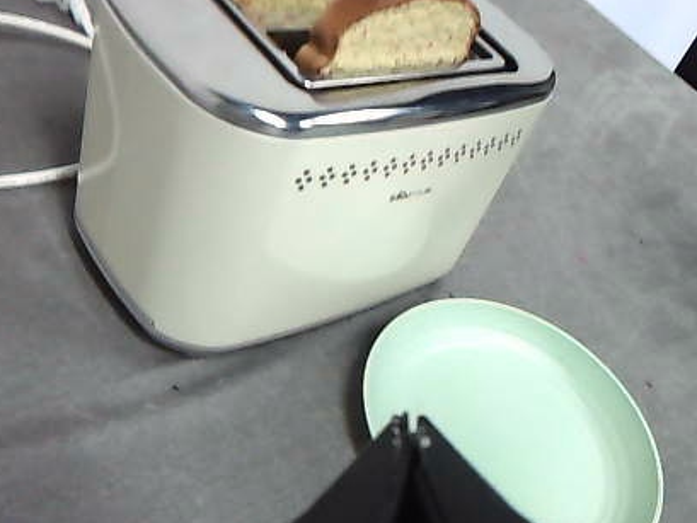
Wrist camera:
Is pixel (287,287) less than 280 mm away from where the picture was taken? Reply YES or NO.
NO.
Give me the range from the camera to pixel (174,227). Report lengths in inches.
15.4 in.
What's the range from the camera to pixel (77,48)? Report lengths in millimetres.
646 mm.
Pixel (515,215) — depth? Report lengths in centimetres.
67.4 cm.
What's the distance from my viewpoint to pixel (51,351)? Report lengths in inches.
17.2 in.
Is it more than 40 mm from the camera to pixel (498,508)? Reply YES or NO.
YES.
